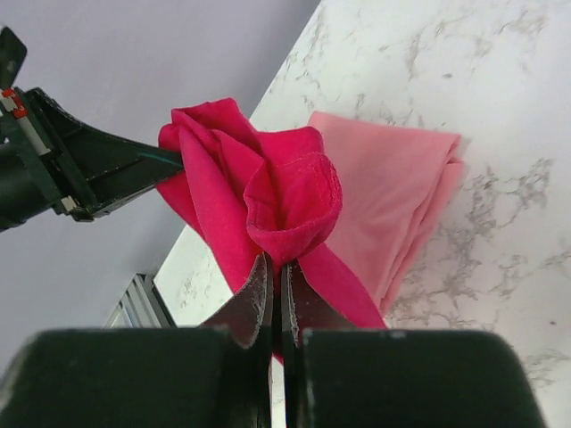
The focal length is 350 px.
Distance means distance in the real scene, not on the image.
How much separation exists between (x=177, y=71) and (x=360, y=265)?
0.421 metres

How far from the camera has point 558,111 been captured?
32.7 centimetres

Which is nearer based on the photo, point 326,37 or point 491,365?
point 491,365

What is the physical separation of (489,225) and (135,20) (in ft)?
1.722

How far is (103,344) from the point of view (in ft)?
0.109

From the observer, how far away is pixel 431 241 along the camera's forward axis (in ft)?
1.216

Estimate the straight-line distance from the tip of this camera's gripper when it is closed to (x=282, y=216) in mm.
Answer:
24

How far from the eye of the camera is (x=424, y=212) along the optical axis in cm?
36.6

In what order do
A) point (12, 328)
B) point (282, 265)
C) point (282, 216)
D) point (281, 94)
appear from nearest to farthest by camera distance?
point (282, 265) < point (282, 216) < point (281, 94) < point (12, 328)

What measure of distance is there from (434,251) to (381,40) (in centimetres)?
30.5

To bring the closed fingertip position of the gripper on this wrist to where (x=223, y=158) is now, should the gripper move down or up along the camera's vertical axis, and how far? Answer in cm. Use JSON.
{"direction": "up", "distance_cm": 5.7}

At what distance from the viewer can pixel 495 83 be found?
37.0 centimetres

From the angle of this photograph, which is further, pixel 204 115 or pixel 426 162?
pixel 426 162

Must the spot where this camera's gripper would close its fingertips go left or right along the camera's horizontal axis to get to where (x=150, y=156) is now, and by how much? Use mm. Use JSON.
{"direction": "left", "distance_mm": 109}

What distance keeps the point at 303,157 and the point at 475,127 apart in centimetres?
28.6

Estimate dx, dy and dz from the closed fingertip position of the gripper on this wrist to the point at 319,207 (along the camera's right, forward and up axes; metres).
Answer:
(0.018, 0.003, 0.024)

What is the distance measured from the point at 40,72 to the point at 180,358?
57.0cm

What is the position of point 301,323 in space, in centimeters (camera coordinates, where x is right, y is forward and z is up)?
(0.4, 7.9, -2.5)

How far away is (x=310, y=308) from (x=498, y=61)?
1.343 feet

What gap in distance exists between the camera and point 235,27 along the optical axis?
0.575m

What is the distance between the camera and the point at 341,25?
538mm

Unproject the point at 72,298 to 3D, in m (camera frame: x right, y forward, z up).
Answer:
(-0.411, 0.673, -0.163)

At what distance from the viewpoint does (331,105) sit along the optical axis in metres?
0.509

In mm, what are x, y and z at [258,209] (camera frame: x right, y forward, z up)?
(-12, 159, 2)

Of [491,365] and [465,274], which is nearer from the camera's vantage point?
[491,365]

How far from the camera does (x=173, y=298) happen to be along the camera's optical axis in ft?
2.056

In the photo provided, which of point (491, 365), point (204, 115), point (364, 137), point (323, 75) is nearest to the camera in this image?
point (491, 365)
